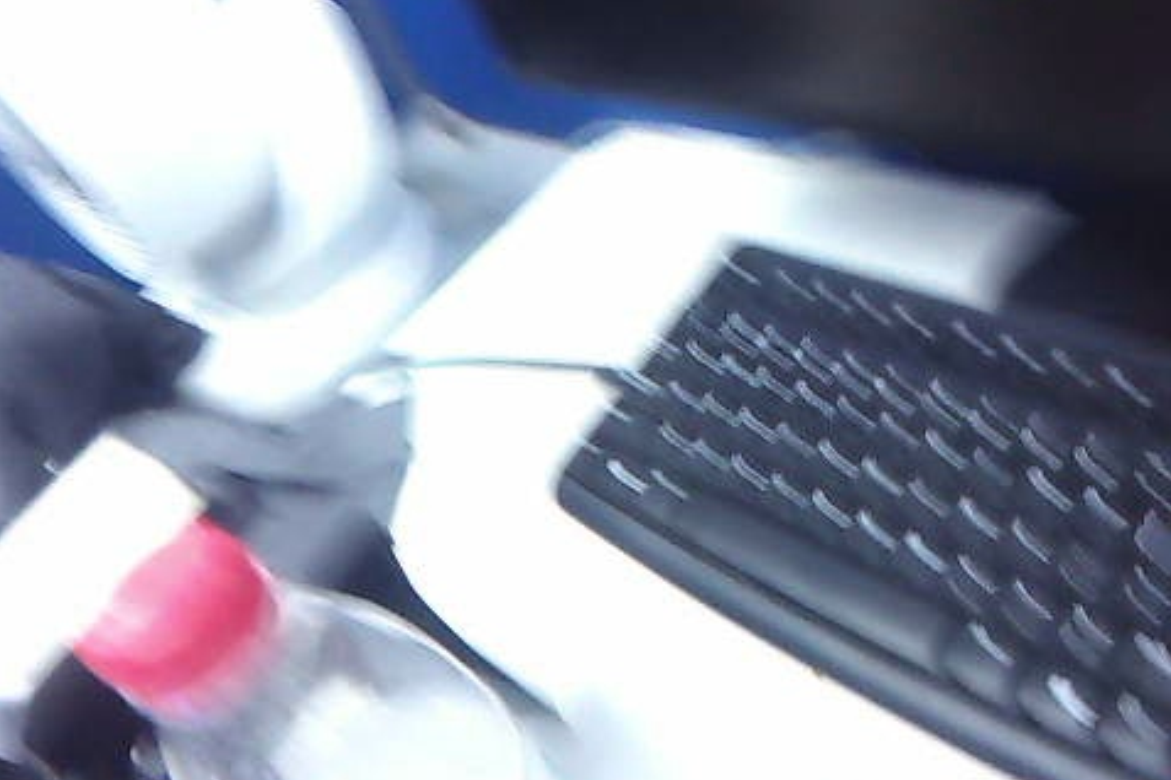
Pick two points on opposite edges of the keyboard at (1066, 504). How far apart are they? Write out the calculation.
Real size ~ 15.0 cm
Edges: (951, 739), (1145, 344)
Apparent size = sqrt((1145 - 951)**2 + (739 - 344)**2) = 440 px
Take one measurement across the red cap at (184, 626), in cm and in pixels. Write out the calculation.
Real size ~ 2.5 cm
Edges: (135, 572), (227, 674)
Apparent size = sqrt((227 - 135)**2 + (674 - 572)**2) = 137 px
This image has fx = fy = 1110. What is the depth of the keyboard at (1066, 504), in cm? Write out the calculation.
Distance from the camera = focal length * real size / apparent size = 1110 * 15.0 / 440 = 37.8 cm
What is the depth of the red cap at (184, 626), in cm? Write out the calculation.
Distance from the camera = focal length * real size / apparent size = 1110 * 2.5 / 137 = 20.3 cm
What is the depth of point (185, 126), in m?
0.55
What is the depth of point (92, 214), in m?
0.61
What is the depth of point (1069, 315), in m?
0.43
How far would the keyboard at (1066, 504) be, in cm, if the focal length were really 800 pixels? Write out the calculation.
Distance from the camera = focal length * real size / apparent size = 800 * 15.0 / 440 = 27.3 cm
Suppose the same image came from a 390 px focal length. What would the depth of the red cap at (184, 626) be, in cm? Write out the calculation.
Distance from the camera = focal length * real size / apparent size = 390 * 2.5 / 137 = 7.1 cm
